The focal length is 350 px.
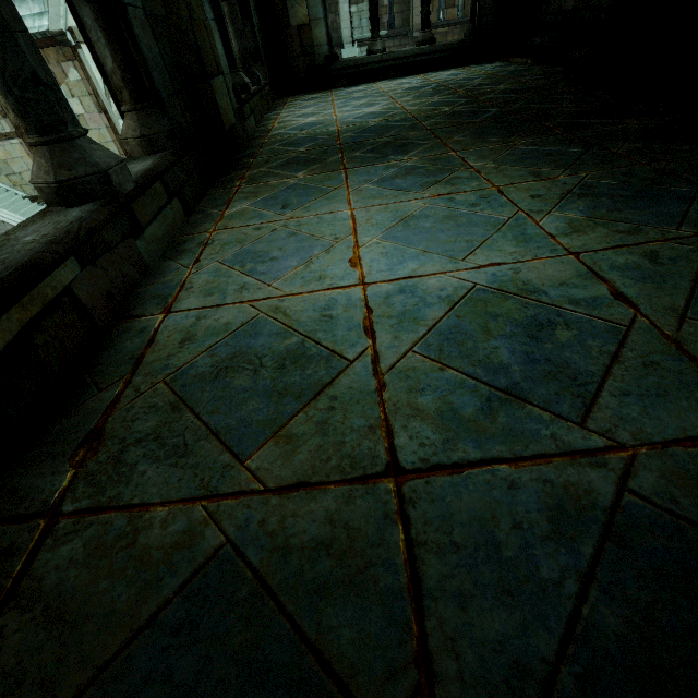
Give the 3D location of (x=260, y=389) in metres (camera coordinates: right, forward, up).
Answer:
(-0.28, 1.10, -0.13)

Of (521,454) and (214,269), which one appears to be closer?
(521,454)

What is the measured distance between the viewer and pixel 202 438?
0.99 m

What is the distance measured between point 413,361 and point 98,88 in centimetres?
2188

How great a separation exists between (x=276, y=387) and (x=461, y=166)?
220 cm

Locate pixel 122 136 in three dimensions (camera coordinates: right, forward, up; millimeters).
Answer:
(-1467, 2262, 1375)

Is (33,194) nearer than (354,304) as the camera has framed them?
No

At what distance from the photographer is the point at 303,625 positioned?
64 centimetres

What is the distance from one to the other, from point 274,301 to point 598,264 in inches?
51.1

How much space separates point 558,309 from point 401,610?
1.04 m

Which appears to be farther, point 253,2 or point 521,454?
point 253,2

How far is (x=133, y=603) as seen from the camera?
0.71m

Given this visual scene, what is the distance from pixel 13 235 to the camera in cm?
139

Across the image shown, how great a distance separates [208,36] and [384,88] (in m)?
3.64

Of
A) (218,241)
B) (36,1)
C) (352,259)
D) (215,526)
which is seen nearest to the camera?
(215,526)

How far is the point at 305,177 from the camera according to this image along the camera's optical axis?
2.76 metres

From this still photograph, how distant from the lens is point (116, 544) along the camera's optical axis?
0.80 metres

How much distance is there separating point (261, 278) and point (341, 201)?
3.12 ft

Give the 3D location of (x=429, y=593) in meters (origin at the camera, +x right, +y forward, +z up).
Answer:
(0.15, 0.65, -0.46)

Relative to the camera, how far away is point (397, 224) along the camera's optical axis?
188 cm

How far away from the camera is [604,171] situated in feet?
6.68

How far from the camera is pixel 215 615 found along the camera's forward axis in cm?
67

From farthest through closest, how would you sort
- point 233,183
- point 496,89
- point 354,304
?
point 496,89 > point 233,183 > point 354,304
